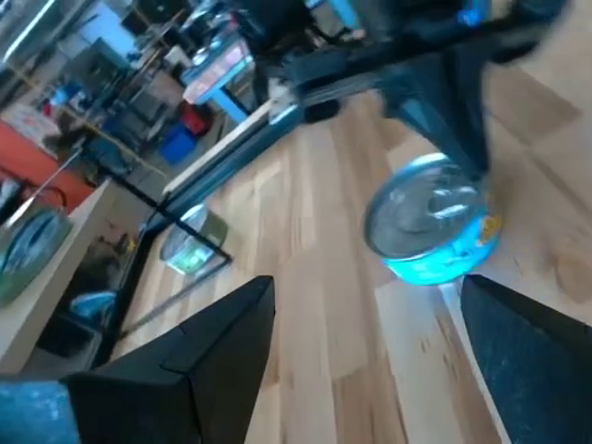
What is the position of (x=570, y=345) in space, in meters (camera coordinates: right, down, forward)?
(0.046, 0.021, 0.062)

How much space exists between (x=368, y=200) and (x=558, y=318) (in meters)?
0.275

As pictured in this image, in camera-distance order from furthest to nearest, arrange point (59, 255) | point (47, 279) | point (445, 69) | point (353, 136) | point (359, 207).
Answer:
point (353, 136) > point (359, 207) > point (59, 255) > point (47, 279) > point (445, 69)

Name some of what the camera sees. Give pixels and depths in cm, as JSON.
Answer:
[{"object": "can", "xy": [432, 234], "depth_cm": 21.8}]

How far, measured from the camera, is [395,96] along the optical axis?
25.2cm

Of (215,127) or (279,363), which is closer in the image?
(279,363)

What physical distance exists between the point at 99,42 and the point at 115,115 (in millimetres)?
723

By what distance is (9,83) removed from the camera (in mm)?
4087

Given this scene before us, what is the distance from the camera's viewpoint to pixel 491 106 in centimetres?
30.8

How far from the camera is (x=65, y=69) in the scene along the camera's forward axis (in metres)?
4.174

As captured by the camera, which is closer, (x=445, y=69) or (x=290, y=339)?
(x=445, y=69)

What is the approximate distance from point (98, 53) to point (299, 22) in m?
4.405

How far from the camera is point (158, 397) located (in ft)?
0.168

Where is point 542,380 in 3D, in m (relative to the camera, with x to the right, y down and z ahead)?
(0.045, 0.029, 0.068)

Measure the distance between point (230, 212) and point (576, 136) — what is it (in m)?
0.404

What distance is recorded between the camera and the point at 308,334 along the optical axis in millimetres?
294

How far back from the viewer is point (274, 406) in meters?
0.274

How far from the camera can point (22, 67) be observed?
4.077 m
